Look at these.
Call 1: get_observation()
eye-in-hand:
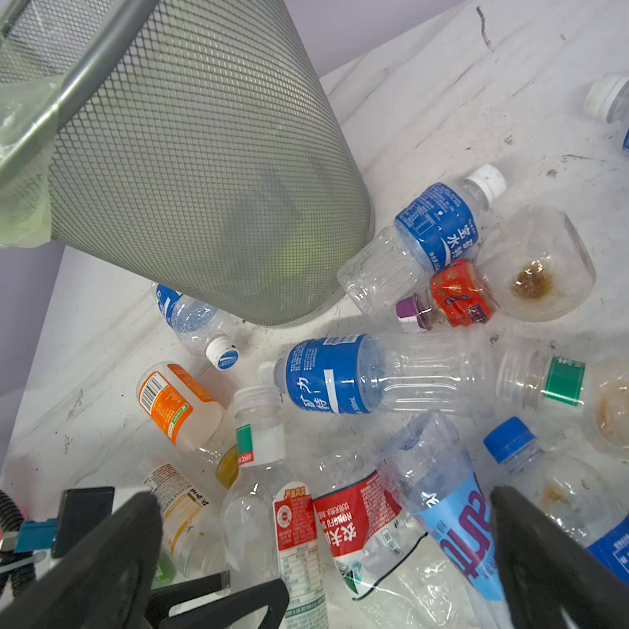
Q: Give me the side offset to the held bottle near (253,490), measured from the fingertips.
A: About 5.1 cm to the left, I think.
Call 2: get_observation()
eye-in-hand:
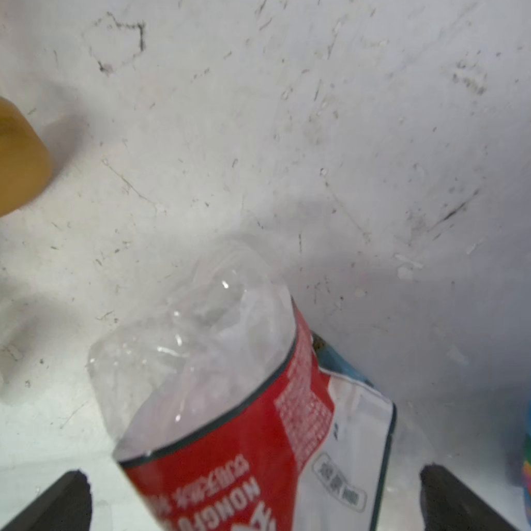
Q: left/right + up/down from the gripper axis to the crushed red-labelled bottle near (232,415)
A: Jog 0.3 cm to the left and 3.2 cm up.
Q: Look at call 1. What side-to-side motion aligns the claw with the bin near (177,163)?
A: 7.6 cm to the left or so.
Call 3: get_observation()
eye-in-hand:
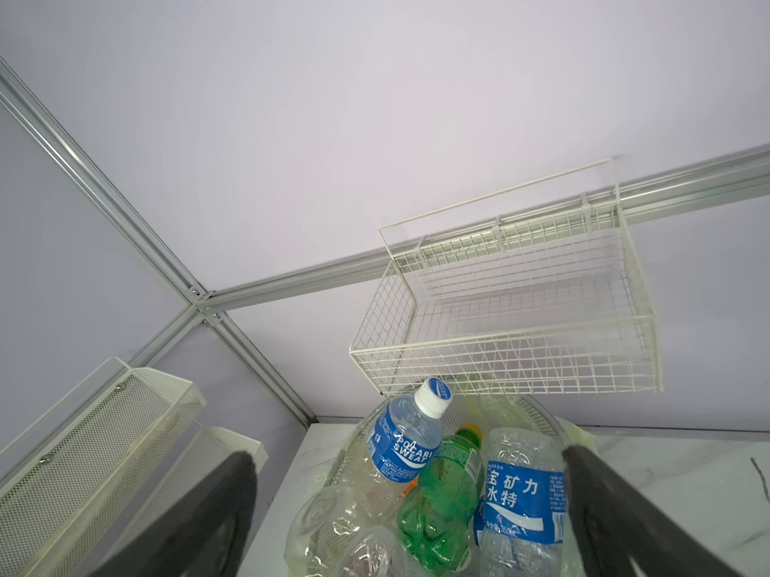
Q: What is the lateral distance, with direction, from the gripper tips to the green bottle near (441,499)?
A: Probably 3.3 cm to the right.
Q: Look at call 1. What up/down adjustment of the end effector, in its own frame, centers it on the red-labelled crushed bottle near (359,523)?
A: That's 15.6 cm down, gripper frame.
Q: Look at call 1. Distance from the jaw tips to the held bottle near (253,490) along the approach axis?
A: About 12.9 cm along the axis.
